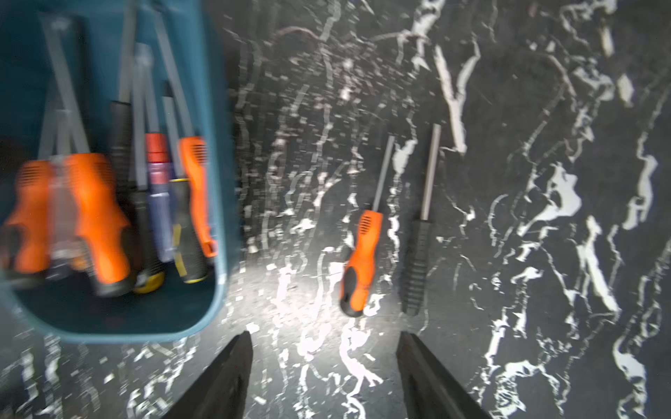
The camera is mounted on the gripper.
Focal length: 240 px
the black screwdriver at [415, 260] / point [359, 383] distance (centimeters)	12.6
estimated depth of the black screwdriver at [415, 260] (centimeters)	18.7
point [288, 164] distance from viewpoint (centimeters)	21.0
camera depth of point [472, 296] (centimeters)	19.9
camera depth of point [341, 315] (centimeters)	21.7
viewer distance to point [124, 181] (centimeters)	19.9
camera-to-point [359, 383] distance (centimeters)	22.1
